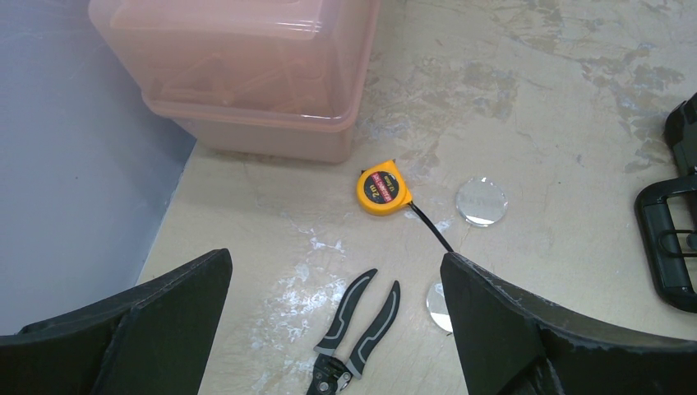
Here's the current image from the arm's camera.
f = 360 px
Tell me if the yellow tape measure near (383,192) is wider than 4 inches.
no
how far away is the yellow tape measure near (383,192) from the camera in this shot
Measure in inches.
about 16.0 inches
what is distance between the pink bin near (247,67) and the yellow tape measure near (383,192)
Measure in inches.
about 7.7 inches
